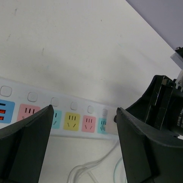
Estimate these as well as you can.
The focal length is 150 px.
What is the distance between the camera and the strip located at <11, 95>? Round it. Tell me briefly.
The depth is 23 centimetres.
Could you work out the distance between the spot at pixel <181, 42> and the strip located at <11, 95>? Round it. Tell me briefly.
roughly 68 centimetres
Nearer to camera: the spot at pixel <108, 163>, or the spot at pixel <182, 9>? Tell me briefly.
The spot at pixel <108, 163> is nearer.
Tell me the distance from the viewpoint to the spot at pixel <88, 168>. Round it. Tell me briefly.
32 centimetres from the camera.
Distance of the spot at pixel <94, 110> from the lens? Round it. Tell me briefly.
About 33 centimetres from the camera.
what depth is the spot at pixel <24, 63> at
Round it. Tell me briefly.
Depth: 28 centimetres.
